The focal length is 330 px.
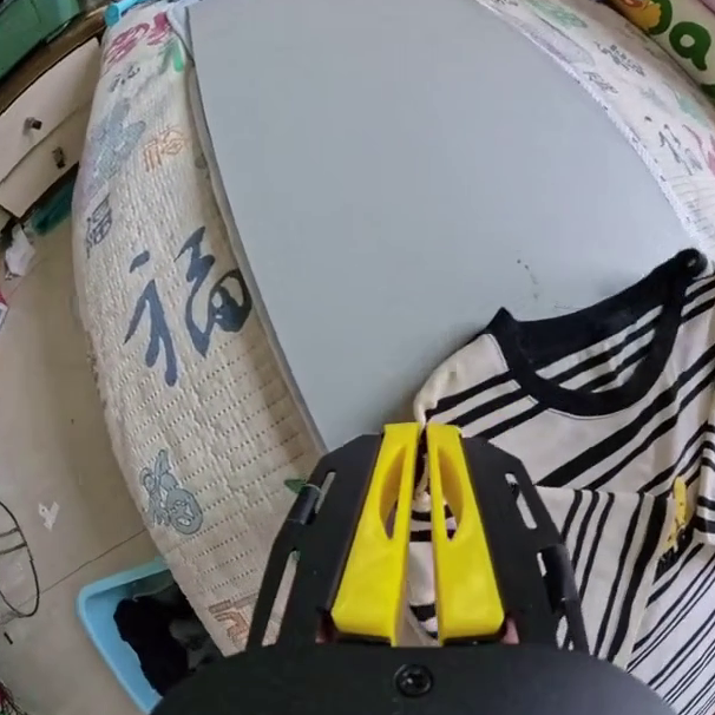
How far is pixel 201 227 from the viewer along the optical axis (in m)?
0.286

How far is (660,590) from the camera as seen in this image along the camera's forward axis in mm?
176

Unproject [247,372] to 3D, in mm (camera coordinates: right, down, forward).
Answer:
(-87, 10, 257)

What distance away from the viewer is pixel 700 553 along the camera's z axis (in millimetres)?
180

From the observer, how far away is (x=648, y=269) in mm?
263

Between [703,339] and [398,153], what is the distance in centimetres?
36.3

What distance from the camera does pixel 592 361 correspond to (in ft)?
0.739

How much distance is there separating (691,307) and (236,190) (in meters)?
0.458

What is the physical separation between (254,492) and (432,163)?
317mm

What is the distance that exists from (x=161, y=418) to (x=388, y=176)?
0.277 m

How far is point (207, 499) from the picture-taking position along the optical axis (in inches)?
9.48

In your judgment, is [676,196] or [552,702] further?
[676,196]

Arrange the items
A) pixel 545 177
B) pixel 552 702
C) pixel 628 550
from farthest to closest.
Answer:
pixel 545 177
pixel 628 550
pixel 552 702

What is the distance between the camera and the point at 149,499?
0.250 metres

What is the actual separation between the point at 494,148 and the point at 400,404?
27.5 centimetres

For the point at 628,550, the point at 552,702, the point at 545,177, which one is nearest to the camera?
the point at 552,702

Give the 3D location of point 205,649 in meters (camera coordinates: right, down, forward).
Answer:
(-0.327, 0.525, 0.446)

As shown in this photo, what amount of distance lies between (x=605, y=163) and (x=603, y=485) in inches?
14.71

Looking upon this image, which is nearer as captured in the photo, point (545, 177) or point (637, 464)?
point (637, 464)

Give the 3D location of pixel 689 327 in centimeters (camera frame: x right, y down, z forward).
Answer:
(33.4, -5.1, 23.1)

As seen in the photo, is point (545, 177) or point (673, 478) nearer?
point (673, 478)

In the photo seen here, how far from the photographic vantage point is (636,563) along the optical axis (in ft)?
0.589

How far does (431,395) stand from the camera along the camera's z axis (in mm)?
214
